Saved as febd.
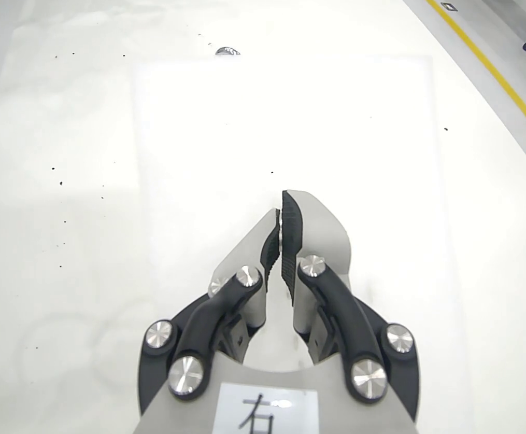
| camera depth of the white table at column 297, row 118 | 26.7 cm. |
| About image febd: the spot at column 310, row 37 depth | 32.2 cm. |
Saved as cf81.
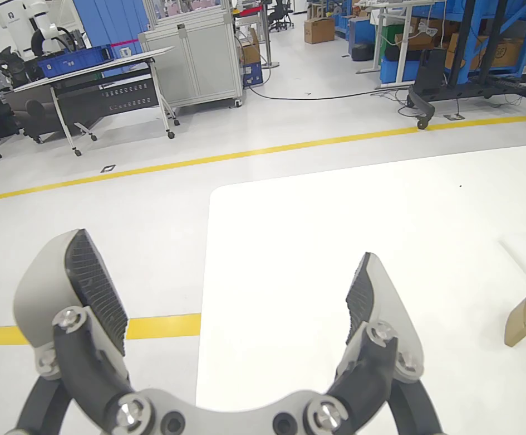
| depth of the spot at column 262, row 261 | 37.2 cm. |
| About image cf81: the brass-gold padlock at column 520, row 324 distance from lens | 25.4 cm. |
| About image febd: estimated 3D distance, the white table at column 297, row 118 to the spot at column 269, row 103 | 3.6 cm. |
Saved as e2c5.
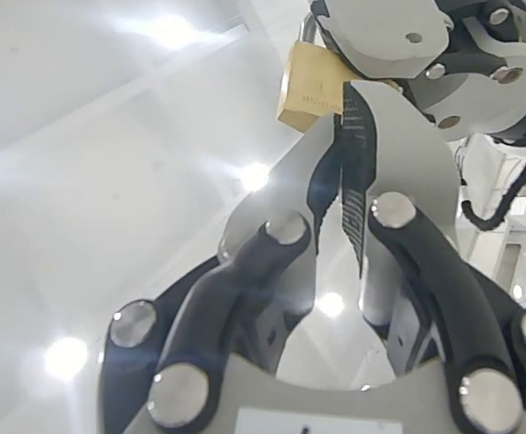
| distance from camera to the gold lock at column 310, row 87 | 15.0 cm. |
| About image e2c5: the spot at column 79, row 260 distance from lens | 314.3 cm. |
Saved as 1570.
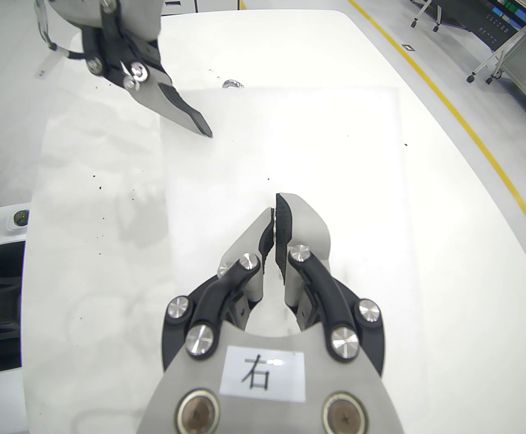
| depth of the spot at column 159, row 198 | 22.1 cm. |
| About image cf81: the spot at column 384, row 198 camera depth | 44.9 cm. |
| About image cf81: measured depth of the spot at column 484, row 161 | 50.6 cm. |
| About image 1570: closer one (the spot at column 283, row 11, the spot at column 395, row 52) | The spot at column 283, row 11. |
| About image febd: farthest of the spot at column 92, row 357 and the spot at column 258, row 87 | The spot at column 258, row 87. |
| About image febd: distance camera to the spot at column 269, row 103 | 27.4 cm. |
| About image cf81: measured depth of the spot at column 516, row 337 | 25.8 cm. |
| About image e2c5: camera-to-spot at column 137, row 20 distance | 326.1 cm. |
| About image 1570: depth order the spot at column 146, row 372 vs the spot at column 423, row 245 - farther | The spot at column 423, row 245. |
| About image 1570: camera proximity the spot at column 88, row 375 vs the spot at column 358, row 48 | The spot at column 88, row 375. |
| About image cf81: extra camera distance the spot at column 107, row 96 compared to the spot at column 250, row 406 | 235.9 cm. |
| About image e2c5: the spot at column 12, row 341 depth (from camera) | 293.3 cm. |
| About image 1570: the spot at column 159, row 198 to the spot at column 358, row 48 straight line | 46.4 cm. |
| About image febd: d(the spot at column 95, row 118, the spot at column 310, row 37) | 29.1 cm. |
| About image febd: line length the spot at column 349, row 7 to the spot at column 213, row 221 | 39.8 cm. |
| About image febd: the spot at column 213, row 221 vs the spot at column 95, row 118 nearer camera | The spot at column 213, row 221. |
